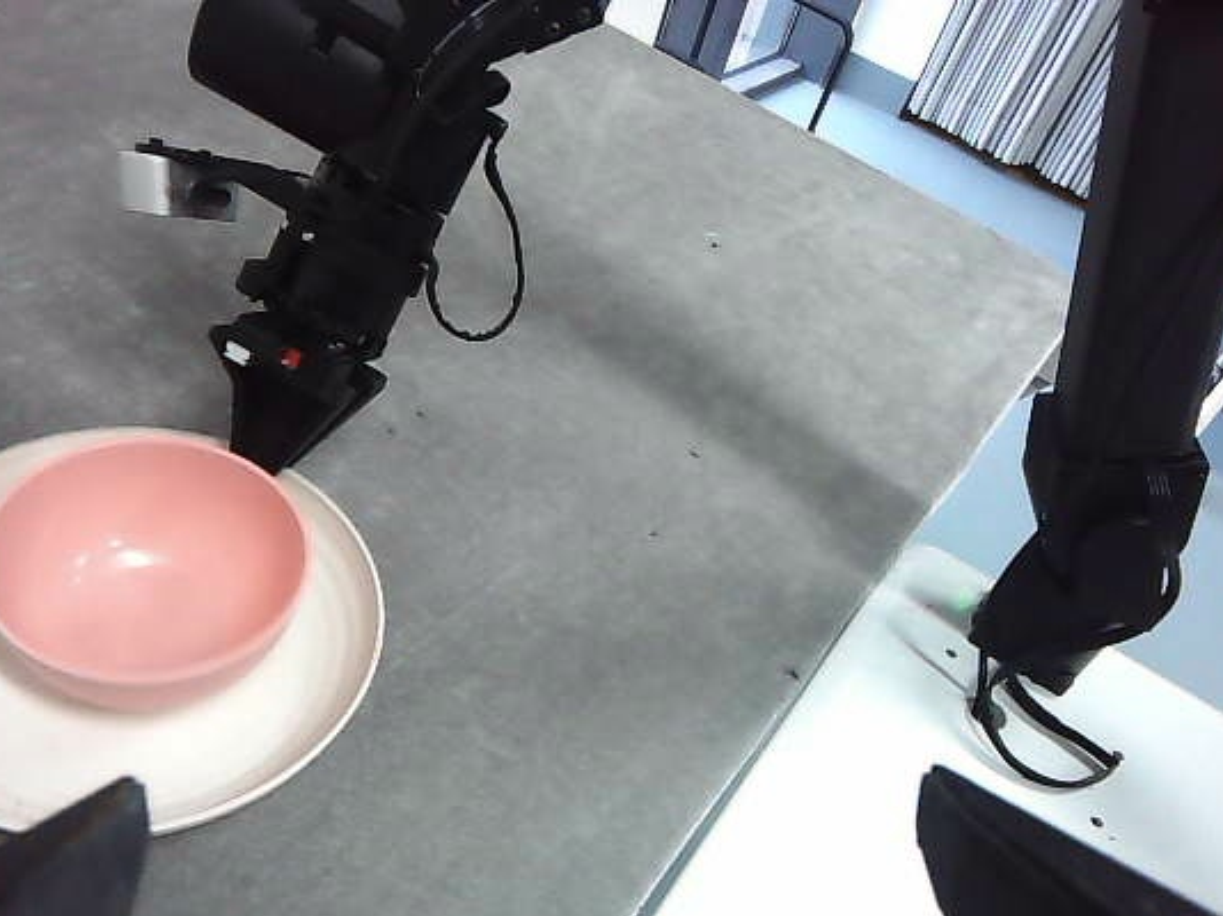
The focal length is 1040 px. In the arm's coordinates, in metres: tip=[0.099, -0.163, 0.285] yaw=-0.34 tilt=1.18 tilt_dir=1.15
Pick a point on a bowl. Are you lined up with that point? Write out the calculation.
Bowl: pixel (145, 571)
Spot straight below the gripper: below the image
Gap right in the image ≈ -0.129 m
Gap up in the image ≈ 0.265 m
Image right, in the arm's axes = (cos(yaw), sin(yaw)) = (cos(-0.34), sin(-0.34)) = (0.943, -0.333)
Image up, in the arm's axes = (-sin(yaw), cos(yaw)) = (0.333, 0.943)
Move = gap right × image right + gap up × image up = -0.129 × (0.943, -0.333) + 0.265 × (0.333, 0.943) = (-0.033, 0.293) m
Target = tip + move = (0.099, -0.163) + (-0.033, 0.293) = (0.066, 0.130) m
Distance to move = √((-0.033)² + 0.293²) = 0.295 m
Lined up (within 0.02 m)? 0.295 ≥ 0.02, so no
